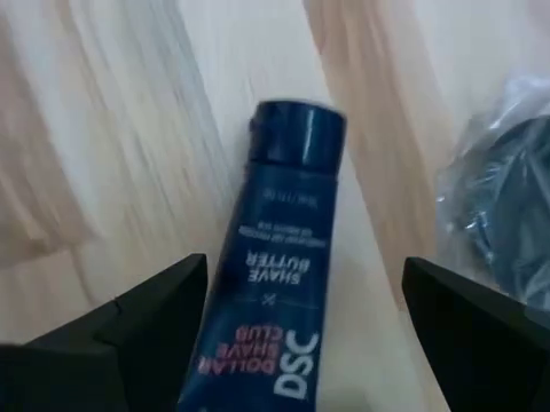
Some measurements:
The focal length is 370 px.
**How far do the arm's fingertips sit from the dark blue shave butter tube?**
30mm

